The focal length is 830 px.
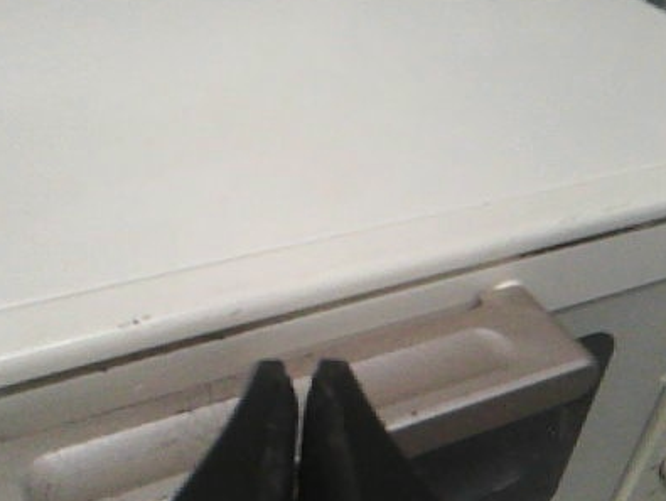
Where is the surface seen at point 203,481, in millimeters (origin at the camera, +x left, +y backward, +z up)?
(13, -82, -22)

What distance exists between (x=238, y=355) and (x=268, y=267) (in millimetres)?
18

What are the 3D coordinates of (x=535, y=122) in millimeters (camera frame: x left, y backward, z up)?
(-55, -225, 35)

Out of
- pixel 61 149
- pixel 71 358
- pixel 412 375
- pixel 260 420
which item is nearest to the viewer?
pixel 260 420

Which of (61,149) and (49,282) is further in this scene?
(61,149)

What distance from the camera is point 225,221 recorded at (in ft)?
0.57

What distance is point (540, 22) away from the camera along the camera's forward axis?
28.6 cm

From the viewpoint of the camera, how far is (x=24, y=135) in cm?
19.3

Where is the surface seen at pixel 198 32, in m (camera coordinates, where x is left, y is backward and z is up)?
(0.042, -0.252, 0.067)

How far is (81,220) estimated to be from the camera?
16.7 cm

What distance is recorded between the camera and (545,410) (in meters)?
0.19

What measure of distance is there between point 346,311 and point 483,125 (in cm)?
7.6

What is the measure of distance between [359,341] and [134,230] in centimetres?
5.2

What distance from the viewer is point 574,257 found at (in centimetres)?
20.0

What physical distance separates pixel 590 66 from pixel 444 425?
14.4cm

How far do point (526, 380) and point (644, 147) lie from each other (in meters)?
0.09

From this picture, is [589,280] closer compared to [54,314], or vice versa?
[54,314]

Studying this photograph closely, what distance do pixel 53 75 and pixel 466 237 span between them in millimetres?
120

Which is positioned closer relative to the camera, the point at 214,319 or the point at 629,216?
the point at 214,319

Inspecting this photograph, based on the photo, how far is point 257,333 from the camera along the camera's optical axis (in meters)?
0.16

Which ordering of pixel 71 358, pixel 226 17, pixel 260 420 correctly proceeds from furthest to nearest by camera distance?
pixel 226 17
pixel 71 358
pixel 260 420

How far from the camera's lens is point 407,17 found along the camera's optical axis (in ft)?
0.91

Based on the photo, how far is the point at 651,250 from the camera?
215 millimetres
